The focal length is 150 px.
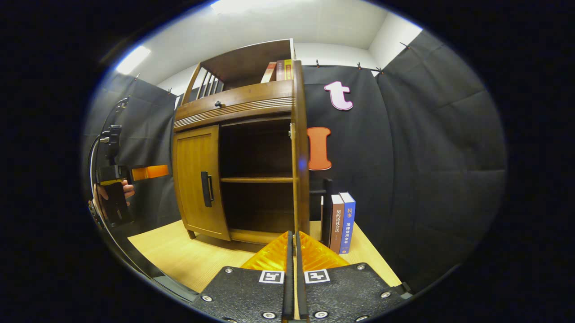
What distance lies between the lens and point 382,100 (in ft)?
2.741

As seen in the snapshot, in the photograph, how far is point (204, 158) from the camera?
49.7cm

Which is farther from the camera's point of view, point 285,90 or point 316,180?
point 316,180

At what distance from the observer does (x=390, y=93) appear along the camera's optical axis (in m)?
0.777

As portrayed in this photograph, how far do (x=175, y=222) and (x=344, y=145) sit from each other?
1.361 meters

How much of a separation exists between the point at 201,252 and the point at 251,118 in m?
0.707

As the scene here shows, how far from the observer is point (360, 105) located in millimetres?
868

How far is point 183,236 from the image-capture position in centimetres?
56.5

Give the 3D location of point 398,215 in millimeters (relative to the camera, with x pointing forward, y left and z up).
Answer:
(768, -809, -423)

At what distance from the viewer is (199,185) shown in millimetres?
505

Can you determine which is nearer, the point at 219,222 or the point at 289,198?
the point at 219,222

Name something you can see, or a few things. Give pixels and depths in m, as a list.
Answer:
- brown book (338, 224): 0.456 m
- shoe cabinet (197, 179): 0.505 m

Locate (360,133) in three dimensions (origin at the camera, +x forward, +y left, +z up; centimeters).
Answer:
(87.1, -49.3, 24.2)

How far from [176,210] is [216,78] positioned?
137.6 centimetres

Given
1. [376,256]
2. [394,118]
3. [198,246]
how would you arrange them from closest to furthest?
[376,256] → [198,246] → [394,118]

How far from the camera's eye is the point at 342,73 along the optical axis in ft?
2.908

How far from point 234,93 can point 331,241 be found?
748 mm

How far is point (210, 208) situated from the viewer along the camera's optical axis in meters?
0.503
